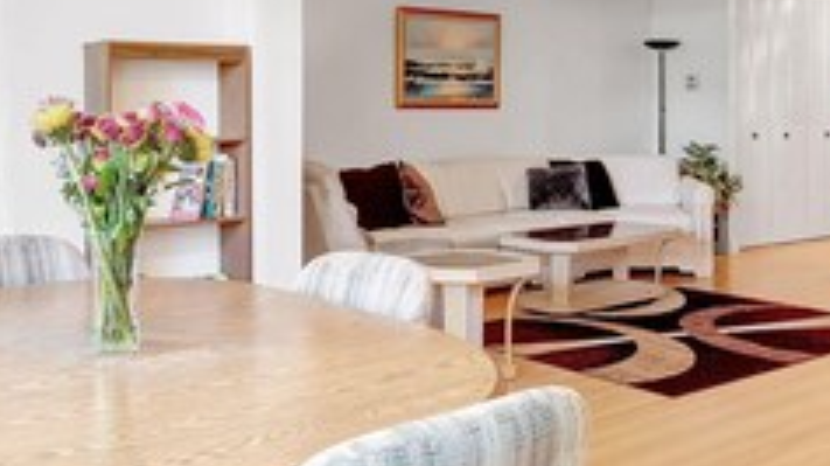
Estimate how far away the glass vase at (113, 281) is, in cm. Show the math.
Endpoints: (119, 225), (120, 352)
Actual span ≈ 25.4 cm
Span in pixels = √((120 - 119)² + (352 - 225)²) = 127 px
Focal length ≈ 970 px
Depth = focal length · actual span / span in pixels = 970 · 25.4 / 127 = 194.0 cm
